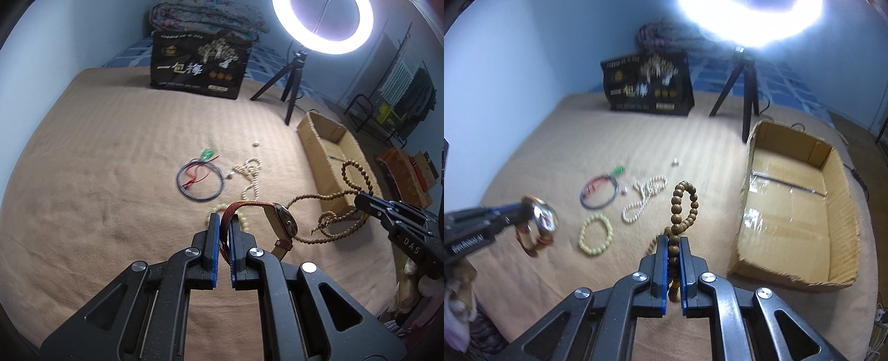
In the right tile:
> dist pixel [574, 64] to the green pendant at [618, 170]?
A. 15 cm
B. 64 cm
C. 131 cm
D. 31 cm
B
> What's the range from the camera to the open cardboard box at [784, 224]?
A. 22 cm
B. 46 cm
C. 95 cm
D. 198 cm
A
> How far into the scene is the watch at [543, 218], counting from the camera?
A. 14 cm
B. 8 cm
A
